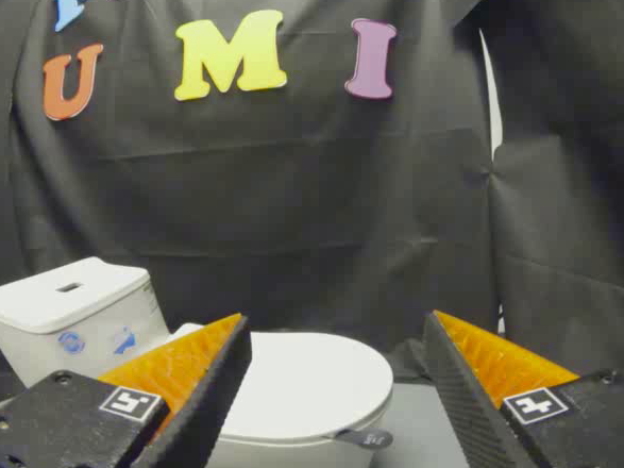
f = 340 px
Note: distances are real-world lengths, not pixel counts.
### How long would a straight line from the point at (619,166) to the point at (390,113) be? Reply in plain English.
Measured point to point, the point at (619,166) and the point at (390,113) are 29.5 inches apart.

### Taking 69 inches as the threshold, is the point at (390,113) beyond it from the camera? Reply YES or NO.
NO

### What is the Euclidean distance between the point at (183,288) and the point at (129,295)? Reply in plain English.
The segment joining the point at (183,288) and the point at (129,295) has a length of 27.6 inches.

